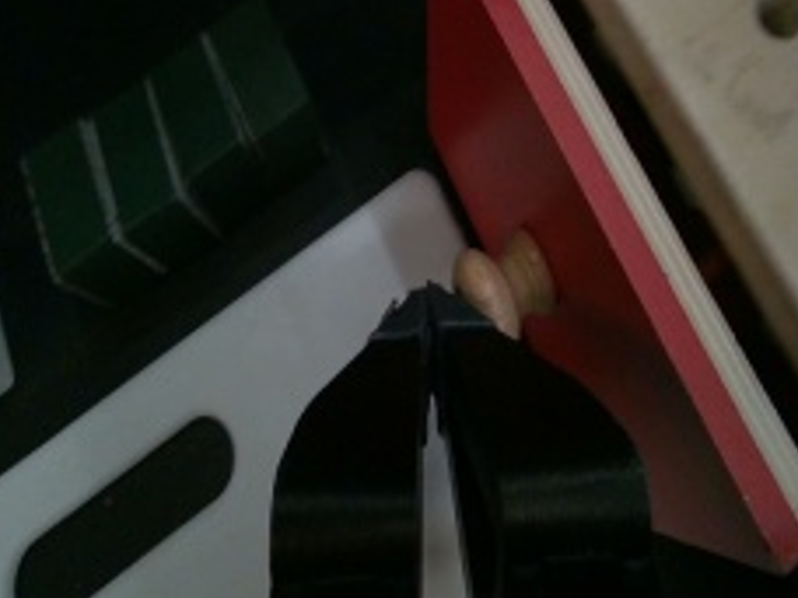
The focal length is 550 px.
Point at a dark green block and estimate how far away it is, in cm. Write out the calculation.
Pixel: (155, 215)
Edges: (113, 196), (170, 169)
Span in pixels = √((170 − 113)² + (196 − 169)²) = 63 px
Actual span ≈ 1.9 cm
Distance from the camera = focal length × actual span ÷ span in pixels = 550 × 1.9 ÷ 63 = 16.6 cm
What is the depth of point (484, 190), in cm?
16.0
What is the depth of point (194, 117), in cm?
18.0
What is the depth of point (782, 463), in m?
0.09
